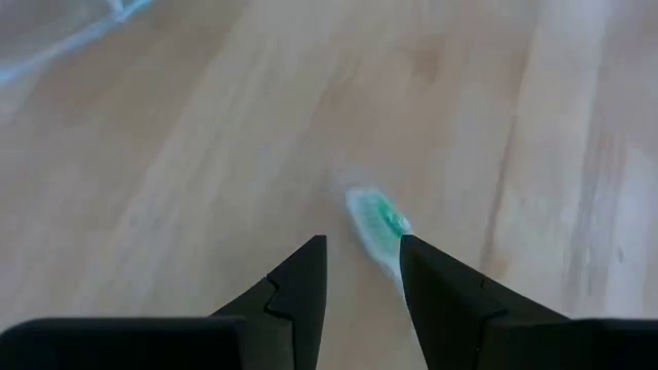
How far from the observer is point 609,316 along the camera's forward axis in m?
0.163

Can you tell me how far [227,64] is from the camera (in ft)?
0.450

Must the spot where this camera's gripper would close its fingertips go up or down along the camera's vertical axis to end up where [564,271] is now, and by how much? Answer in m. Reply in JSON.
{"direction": "down", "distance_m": 0.021}

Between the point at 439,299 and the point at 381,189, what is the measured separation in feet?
0.233

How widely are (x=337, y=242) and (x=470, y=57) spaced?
12.0 cm

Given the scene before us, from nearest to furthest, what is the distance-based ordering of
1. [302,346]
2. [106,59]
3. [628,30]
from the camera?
[302,346] → [106,59] → [628,30]

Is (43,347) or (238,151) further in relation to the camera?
(238,151)

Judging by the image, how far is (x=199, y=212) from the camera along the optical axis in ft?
0.400

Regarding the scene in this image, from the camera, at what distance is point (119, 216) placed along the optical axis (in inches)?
4.52

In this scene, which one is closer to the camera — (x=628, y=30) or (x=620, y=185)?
(x=620, y=185)

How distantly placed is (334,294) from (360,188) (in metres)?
0.044

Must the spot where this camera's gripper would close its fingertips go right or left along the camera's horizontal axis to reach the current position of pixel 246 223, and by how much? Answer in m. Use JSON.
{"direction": "left", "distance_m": 0.042}

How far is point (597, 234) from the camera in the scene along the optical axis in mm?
168

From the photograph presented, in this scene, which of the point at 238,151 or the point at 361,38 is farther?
the point at 361,38

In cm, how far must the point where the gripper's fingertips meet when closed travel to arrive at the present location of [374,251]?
2.8

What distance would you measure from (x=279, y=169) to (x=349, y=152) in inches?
1.21

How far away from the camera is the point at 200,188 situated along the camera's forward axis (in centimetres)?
12.4

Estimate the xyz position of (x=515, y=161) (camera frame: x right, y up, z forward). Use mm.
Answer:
(92, 13, 165)

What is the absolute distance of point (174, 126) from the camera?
4.96 inches

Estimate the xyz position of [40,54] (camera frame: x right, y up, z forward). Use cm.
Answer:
(-10.6, 4.8, 12.0)

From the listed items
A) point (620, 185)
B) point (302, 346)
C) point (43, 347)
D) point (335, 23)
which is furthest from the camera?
point (620, 185)

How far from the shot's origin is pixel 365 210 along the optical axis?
138mm

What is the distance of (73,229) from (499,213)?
0.171 metres

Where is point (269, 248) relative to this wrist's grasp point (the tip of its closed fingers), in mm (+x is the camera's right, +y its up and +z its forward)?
(-33, -3, 16)

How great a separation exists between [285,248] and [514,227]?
10.8cm

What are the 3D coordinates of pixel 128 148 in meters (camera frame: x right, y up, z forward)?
(-0.074, 0.015, 0.120)

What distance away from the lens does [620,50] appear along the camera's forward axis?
0.673 ft
